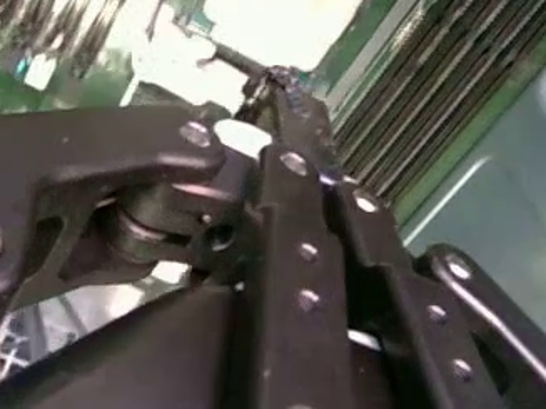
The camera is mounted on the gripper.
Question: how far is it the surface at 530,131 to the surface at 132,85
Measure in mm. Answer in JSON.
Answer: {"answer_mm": 138}

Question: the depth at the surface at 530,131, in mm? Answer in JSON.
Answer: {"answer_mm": 227}

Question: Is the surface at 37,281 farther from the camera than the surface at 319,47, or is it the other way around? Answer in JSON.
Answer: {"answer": "surface at 319,47"}

